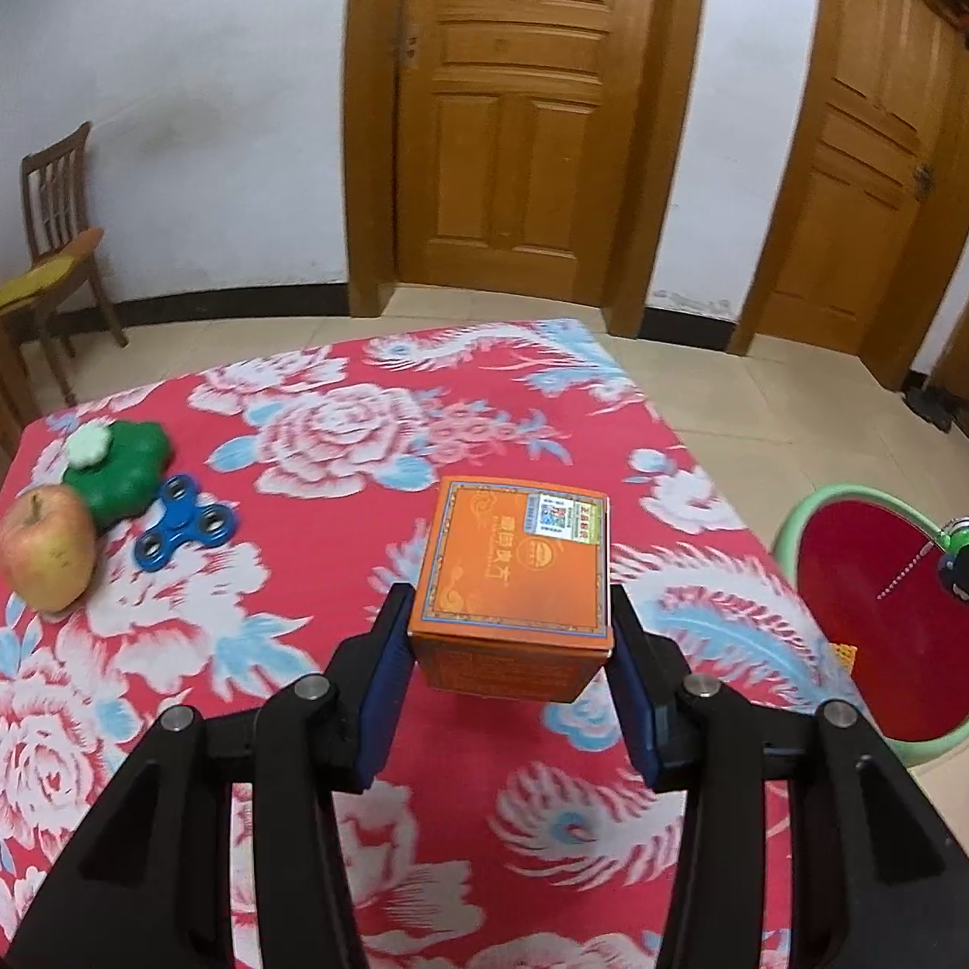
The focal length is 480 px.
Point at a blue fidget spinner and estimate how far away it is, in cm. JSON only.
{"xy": [210, 525], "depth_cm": 24.0}
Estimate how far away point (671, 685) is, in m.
0.079
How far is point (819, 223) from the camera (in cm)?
136.7
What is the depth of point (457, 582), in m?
0.101
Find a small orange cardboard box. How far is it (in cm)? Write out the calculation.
Location: (512, 595)
Edge pixels: (419, 580), (608, 597)
Size in pixels = sqrt((608 - 419)^2 + (597 - 580)^2) = 190 px
Physical size: about 4.1 cm
Depth = focal length * physical size / size in pixels = 480 * 4.1 / 190 = 10.4 cm
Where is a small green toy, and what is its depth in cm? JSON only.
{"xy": [119, 459], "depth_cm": 23.7}
